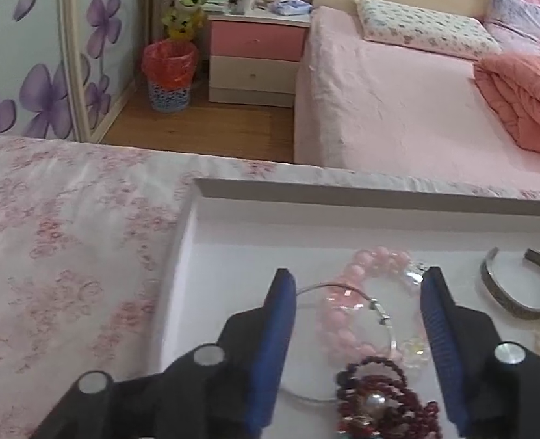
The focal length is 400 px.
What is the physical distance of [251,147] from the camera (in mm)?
1657

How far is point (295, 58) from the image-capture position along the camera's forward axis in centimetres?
172.9

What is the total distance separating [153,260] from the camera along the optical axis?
24.7cm

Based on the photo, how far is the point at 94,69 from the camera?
1.461 m

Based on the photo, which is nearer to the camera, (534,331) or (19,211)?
(534,331)

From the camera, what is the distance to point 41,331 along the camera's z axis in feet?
0.656

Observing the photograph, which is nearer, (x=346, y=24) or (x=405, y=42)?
(x=405, y=42)

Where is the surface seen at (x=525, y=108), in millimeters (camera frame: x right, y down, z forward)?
(758, -329, 988)

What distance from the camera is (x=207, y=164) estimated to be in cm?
32.6

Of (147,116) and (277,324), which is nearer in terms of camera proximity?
(277,324)

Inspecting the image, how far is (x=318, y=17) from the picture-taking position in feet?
5.518

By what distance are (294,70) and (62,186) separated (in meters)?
1.642

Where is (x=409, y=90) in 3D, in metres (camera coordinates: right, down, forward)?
(0.446, -0.422, 1.193)

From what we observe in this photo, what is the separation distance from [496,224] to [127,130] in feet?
5.597

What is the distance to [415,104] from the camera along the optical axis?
111.9cm

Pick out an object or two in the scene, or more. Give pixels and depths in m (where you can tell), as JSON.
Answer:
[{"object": "shallow white tray", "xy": [393, 200], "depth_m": 0.264}, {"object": "pink bead bracelet", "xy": [360, 298]}, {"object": "thin silver bangle", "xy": [341, 343]}, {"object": "dark red bead bracelet", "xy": [393, 415]}, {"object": "desk", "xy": [3, 246]}, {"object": "grey open cuff", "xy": [520, 288], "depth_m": 0.237}]

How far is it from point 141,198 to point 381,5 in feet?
5.747

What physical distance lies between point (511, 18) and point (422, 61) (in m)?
0.760
